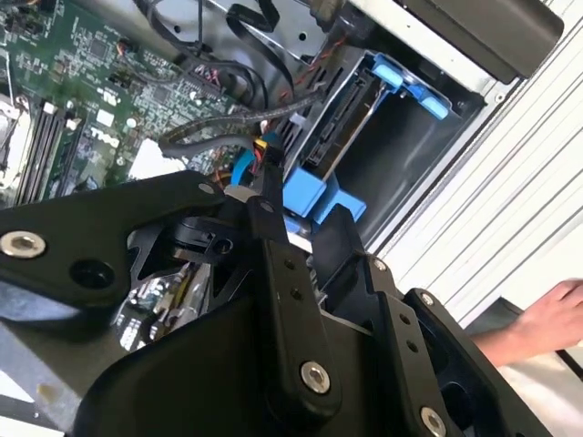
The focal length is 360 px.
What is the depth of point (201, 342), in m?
0.07
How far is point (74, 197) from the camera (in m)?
0.08
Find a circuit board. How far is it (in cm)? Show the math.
Location: (66, 66)
Opposite edges: (102, 20), (130, 172)
Size in the image = sqrt((130 - 102)**2 + (172 - 20)**2) = 155 px
True size ~ 13.2 cm
Depth = focal length * true size / size in the image = 360 * 13.2 / 155 = 30.7 cm
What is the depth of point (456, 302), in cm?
47.0
